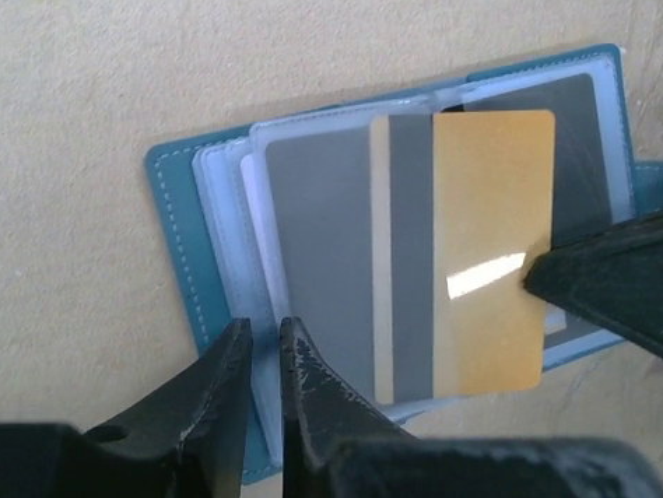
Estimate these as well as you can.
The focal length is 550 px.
Q1. Depth-wise, which is further back, the spot at pixel [603, 232] or the spot at pixel [63, 86]?
A1. spot at pixel [603, 232]

Q2. Of the spot at pixel [220, 51] and the spot at pixel [481, 452], is the latter farther from the camera?
A2. no

Q3. what depth is the spot at pixel [262, 273] at
I need it in cm. No need to be exact.
A3. 15

Q4. What distance separates the spot at pixel [526, 311] from the camera in cm? No need to be exact.
A4. 17

Q5. What distance is the spot at pixel [430, 483] from the camera at in cm? No need to be exact.
A5. 3

Q6. The spot at pixel [526, 311] to the spot at pixel [430, 483], how far in cm? No need to be exact.
A6. 15

